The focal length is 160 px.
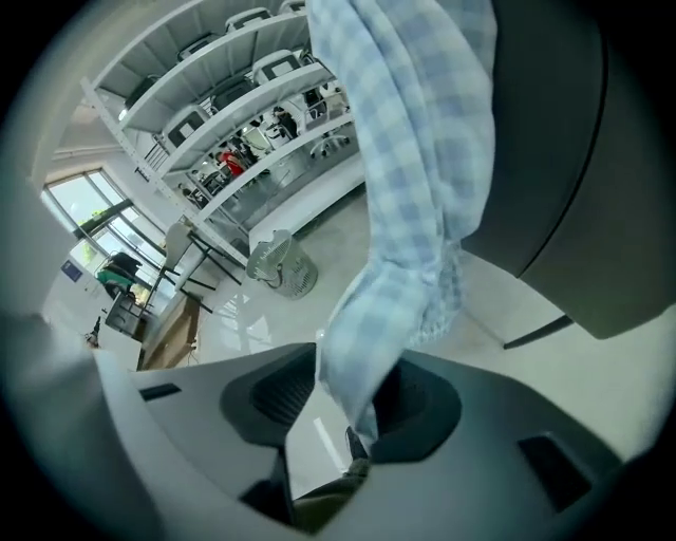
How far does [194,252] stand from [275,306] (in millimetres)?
1011

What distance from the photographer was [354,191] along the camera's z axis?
56.76 inches

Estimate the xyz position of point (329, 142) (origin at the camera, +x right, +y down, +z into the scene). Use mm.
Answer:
(-98, -1388, 1521)

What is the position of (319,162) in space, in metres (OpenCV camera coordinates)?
(-0.197, -1.120, 1.537)

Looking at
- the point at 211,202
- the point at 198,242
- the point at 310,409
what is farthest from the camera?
the point at 198,242

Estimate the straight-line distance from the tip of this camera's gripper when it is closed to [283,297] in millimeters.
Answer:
1013

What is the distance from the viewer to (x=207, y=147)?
2.806 feet

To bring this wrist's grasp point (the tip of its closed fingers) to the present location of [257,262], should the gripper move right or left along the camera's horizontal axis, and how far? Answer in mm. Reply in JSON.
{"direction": "left", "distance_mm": 493}

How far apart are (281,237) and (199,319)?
1.524 m

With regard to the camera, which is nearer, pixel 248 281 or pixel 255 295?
pixel 255 295

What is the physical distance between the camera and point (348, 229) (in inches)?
45.15

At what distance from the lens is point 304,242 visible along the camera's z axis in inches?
50.76

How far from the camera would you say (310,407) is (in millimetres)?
561

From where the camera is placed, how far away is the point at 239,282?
53.85 inches

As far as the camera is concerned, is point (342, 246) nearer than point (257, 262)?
No

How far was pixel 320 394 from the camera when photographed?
58.2 centimetres

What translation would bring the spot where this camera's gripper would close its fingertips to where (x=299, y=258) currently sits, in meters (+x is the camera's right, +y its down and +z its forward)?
(-0.202, -0.093, 0.744)

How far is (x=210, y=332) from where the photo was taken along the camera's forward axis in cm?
119.4

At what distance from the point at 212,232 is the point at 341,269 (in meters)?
0.876

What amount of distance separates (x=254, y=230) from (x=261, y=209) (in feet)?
0.789

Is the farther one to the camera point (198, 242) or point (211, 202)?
point (198, 242)

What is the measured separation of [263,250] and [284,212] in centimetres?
58.1

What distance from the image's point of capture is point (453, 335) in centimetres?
51.5

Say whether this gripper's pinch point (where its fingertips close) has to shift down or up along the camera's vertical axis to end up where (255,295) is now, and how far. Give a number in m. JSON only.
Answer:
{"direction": "down", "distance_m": 0.189}

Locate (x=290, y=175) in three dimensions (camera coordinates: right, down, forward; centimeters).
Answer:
(-50.6, -97.3, 155.3)

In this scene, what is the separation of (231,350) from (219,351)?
0.187m

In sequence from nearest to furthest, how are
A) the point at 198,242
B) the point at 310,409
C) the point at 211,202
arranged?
the point at 310,409
the point at 211,202
the point at 198,242
